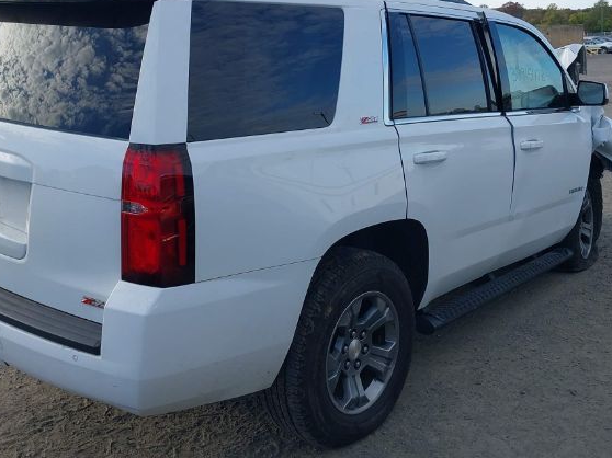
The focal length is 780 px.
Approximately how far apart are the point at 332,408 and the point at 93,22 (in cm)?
182

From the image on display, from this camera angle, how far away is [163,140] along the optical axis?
2.62m

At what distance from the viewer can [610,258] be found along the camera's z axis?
6.18 m

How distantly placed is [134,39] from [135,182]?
52cm

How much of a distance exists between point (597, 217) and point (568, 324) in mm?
1359

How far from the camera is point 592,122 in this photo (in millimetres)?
5847

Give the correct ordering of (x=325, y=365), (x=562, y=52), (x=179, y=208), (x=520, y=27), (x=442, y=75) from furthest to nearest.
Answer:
(x=562, y=52) > (x=520, y=27) > (x=442, y=75) > (x=325, y=365) > (x=179, y=208)

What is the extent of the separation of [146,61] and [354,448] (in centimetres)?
191

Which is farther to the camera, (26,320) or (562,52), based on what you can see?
(562,52)

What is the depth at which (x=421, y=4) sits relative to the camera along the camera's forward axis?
3926 mm

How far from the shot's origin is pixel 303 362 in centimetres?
314

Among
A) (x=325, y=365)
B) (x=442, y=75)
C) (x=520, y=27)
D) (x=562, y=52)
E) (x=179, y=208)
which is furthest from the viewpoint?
(x=562, y=52)

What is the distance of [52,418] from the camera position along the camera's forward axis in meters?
3.77

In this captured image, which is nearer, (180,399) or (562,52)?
(180,399)

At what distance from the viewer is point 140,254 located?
2632 millimetres

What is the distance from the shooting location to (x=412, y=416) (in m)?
3.77

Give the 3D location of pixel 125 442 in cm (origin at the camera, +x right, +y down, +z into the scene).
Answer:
(-81, 95, 357)

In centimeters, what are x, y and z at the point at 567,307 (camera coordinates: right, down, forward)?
(171, 51, 514)

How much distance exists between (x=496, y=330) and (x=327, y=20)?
2.38 m

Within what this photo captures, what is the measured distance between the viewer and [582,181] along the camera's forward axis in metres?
5.30

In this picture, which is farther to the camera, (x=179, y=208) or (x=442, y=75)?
(x=442, y=75)

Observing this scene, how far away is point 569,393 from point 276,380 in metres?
1.64

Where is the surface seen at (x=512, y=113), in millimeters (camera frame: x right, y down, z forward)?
(1193, -668, 4478)
